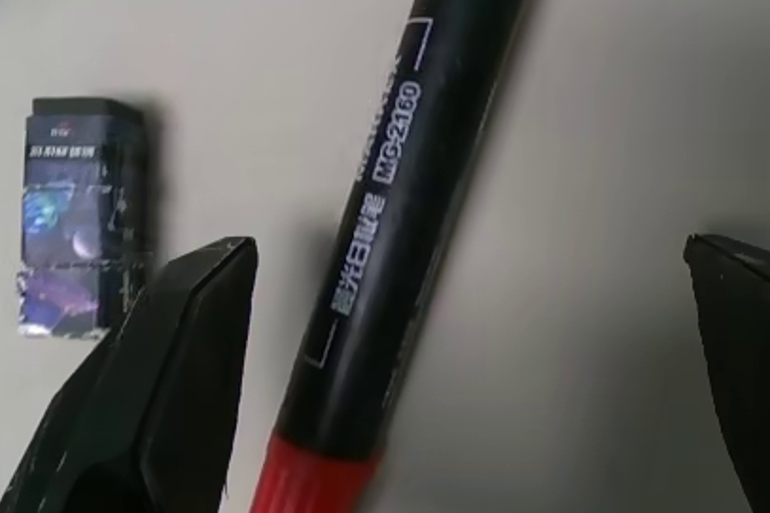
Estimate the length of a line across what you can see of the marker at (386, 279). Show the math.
Actual span ≈ 1.9 cm
Endpoints: (332, 261), (434, 296)
Span in the image = √((434 − 332)² + (296 − 261)²) = 108 px
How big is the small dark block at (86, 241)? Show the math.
Actual span ≈ 4.2 cm
Endpoints: (82, 337), (94, 99)
Span in the image = √((94 − 82)² + (337 − 99)²) = 238 px
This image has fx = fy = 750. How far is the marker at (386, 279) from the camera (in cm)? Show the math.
Depth = focal length × actual span ÷ span in the image = 750 × 1.9 ÷ 108 = 13.2 cm
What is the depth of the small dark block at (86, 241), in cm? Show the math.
Depth = focal length × actual span ÷ span in the image = 750 × 4.2 ÷ 238 = 13.2 cm
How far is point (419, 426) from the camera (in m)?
0.133
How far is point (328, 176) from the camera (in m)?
0.138
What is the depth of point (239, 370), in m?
0.112
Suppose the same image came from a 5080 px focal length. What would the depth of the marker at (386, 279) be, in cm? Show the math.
Depth = focal length × actual span ÷ span in the image = 5080 × 1.9 ÷ 108 = 89.4 cm
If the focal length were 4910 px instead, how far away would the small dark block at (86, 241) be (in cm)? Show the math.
Depth = focal length × actual span ÷ span in the image = 4910 × 4.2 ÷ 238 = 86.6 cm
